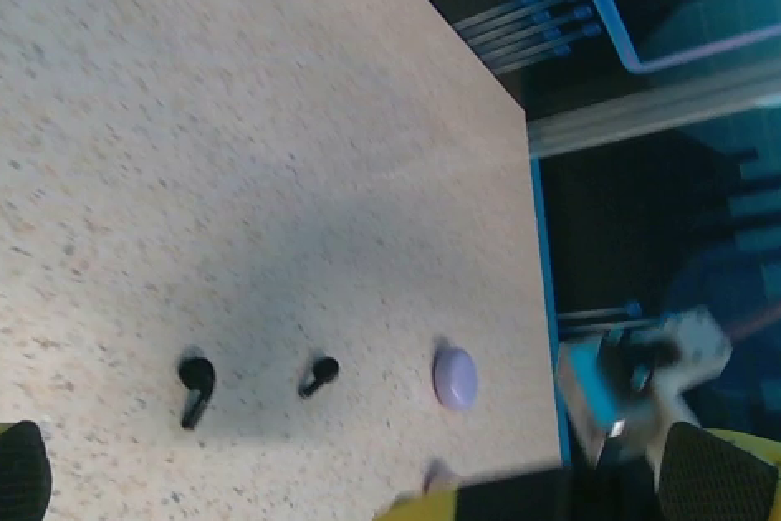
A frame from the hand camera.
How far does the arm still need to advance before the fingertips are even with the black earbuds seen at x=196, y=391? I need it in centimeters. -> 16.5
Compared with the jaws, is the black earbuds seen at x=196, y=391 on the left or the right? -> left
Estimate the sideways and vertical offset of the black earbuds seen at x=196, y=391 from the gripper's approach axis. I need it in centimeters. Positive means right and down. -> [-7.5, 13.4]
